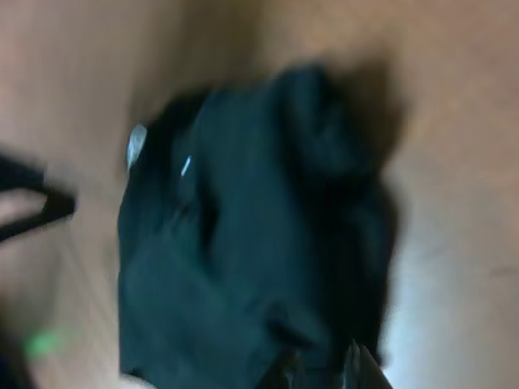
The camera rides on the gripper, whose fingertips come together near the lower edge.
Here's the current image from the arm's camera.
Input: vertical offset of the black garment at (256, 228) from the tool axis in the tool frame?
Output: down: 2.2 cm
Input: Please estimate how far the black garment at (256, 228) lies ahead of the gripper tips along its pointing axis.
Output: 12.6 cm
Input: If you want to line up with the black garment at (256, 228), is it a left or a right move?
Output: left
